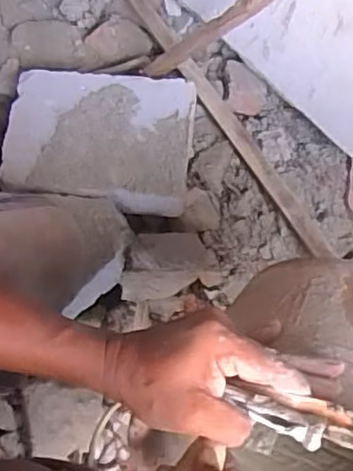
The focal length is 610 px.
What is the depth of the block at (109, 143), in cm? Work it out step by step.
Endpoints: (1, 146), (192, 146)
Physical span ≈ 26.8 cm
Apparent span = 192 - 1 = 191 px
Depth = focal length × physical span / apparent span = 610 × 26.8 / 191 = 85.6 cm
